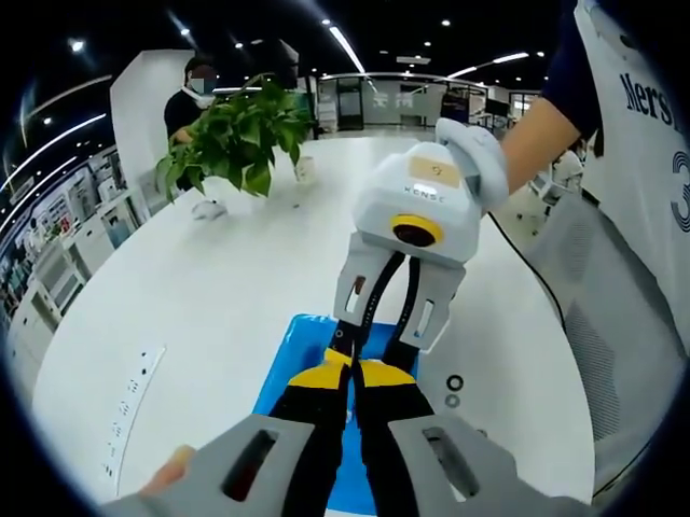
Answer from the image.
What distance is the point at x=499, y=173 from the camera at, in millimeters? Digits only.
94
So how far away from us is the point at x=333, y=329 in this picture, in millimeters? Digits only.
216
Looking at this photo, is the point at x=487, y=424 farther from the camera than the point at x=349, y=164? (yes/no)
no
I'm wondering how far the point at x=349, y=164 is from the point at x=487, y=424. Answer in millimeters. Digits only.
886
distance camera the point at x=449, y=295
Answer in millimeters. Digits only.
143
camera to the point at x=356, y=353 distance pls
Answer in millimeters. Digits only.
144
